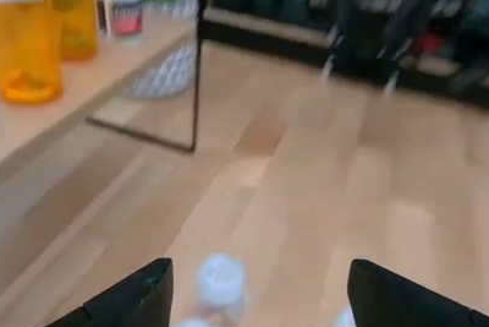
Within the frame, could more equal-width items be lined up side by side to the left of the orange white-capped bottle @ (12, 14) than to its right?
no
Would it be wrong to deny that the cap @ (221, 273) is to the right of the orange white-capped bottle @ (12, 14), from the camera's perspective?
yes
